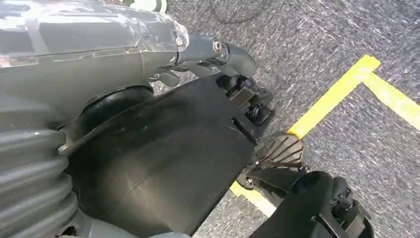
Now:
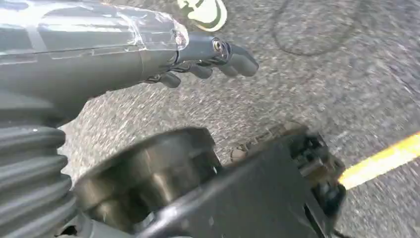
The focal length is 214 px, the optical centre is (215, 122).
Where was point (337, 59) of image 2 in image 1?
[270, 22]
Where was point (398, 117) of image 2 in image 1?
[330, 62]
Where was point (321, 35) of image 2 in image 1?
[253, 3]
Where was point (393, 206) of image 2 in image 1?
[341, 137]
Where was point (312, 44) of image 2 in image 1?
[247, 13]
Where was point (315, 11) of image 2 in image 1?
out of view
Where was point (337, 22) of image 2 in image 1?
out of view
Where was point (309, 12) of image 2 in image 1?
out of view
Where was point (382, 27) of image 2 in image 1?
out of view
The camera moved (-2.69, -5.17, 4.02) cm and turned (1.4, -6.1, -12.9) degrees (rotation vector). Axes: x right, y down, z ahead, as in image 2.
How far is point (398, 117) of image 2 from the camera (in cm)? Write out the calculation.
Match in image 1: (330, 62)
Lens distortion: small
Without the rotation = (330, 62) rotated by (-1.4, 6.1, 12.9) degrees = (371, 95)
Parallax in x = 371 - 398 = -27 px
Pixels from centre = 371 - 215 = 156 px
Depth = (focal length · move right - pixels from centre · move ahead) / parallax = (214 · (-2.69) - 156 · 4.02) / (-27) = (-575.66 - 627.12) / (-27) = -1202.78 / (-27) = 44.5 cm
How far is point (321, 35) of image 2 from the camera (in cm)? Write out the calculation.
Match in image 1: (253, 3)
Lens distortion: small
Without the rotation = (253, 3) rotated by (-1.4, 6.1, 12.9) degrees = (302, 20)
Parallax in x = 302 - 321 = -19 px
Pixels from centre = 302 - 215 = 87 px
Depth = (focal length · move right - pixels from centre · move ahead) / parallax = (214 · (-2.69) - 87 · 4.02) / (-19) = (-575.66 - 349.74) / (-19) = -925.4 / (-19) = 48.7 cm
